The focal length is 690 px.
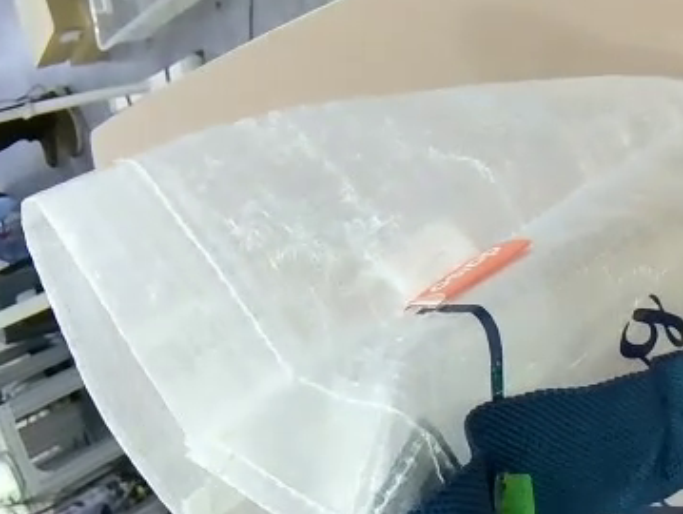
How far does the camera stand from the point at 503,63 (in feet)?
1.242

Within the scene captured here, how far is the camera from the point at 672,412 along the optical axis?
14.7cm

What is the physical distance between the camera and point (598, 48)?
337 mm

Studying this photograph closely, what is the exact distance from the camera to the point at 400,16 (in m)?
0.420

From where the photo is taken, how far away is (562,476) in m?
0.133

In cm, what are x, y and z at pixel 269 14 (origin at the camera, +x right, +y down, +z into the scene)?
(-18.1, -59.0, 161.9)

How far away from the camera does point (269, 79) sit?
51.2 cm

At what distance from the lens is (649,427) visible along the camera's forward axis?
145 millimetres

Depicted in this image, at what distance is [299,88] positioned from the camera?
0.494 metres

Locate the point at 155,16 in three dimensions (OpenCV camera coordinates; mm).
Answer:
(-522, -676, 1821)

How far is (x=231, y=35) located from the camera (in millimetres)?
1730

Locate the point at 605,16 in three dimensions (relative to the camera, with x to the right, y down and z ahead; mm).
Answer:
(133, -129, 330)
